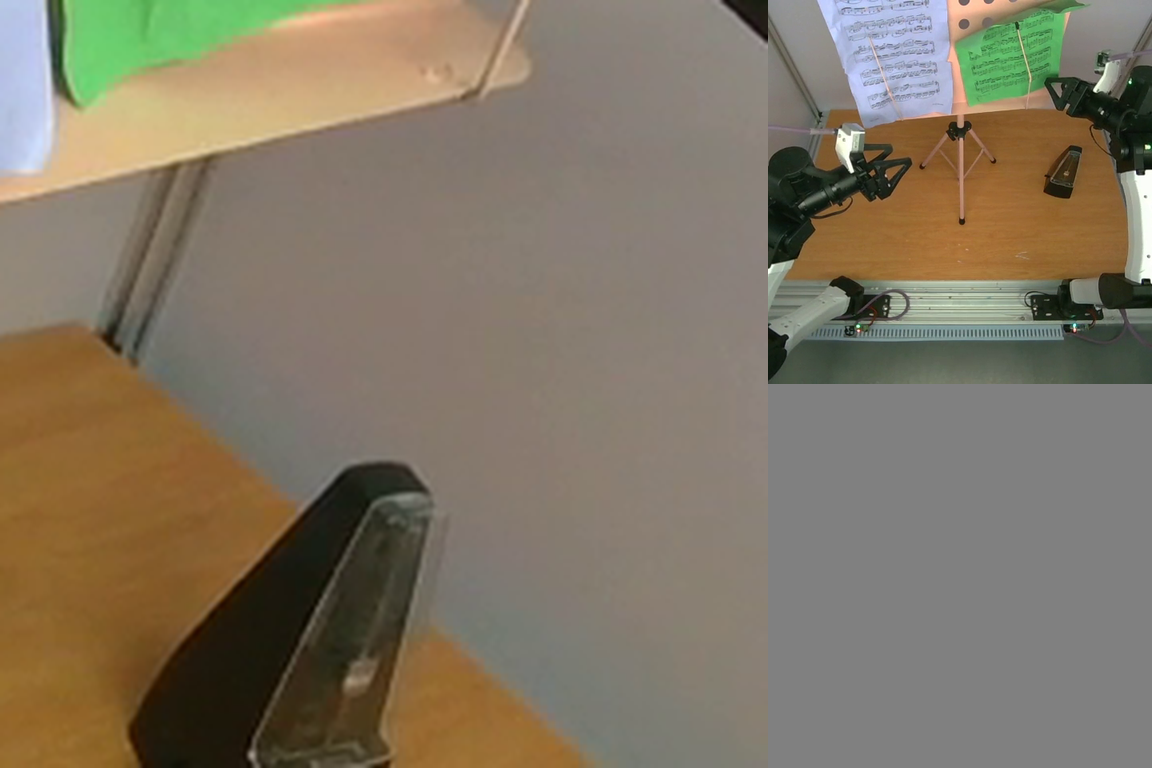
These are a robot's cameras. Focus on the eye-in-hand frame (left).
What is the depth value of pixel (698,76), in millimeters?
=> 831 millimeters
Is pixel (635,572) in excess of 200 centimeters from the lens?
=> nope
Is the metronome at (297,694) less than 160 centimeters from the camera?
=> yep
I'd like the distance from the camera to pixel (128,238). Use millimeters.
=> 1055 millimeters
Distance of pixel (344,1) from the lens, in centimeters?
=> 35.8 centimeters
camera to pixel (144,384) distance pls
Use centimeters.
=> 102.5 centimeters
